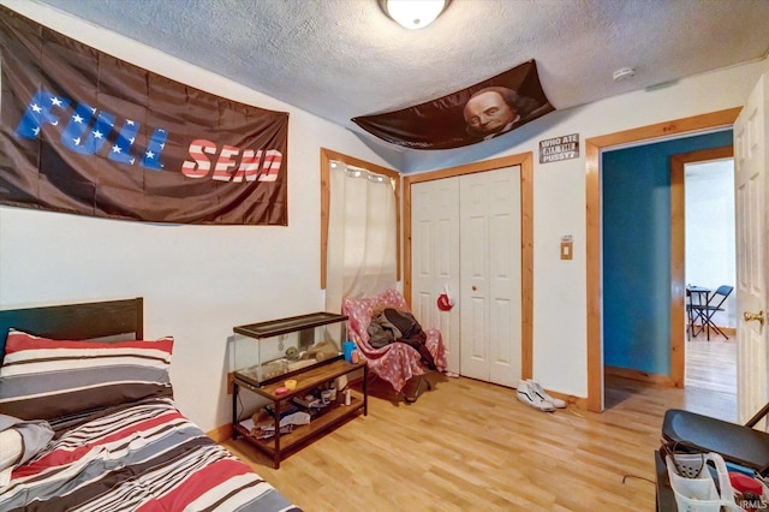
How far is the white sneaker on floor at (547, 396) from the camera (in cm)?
264.4
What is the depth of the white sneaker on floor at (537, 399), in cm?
263.3
